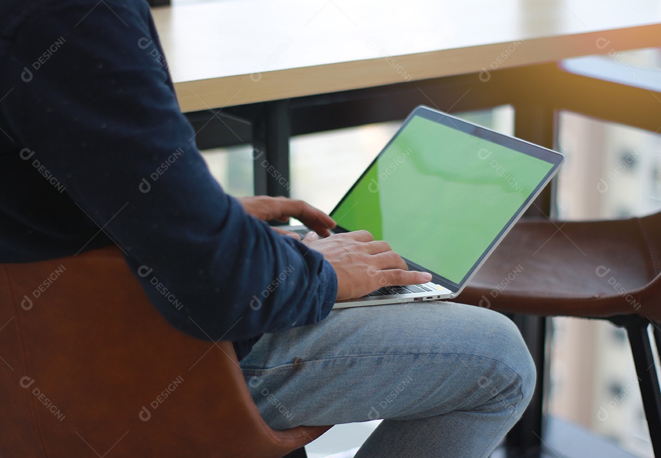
the laptop near (443,199) z distance from camera	48 inches
the surface at (458,316) camera depth	41 inches
the surface at (18,92) distance from viewpoint	32 inches
the surface at (114,156) depth estimate	33 inches
the surface at (442,237) distance from lens	47 inches
spatial distance the surface at (18,92) to the laptop near (443,199)	22 inches
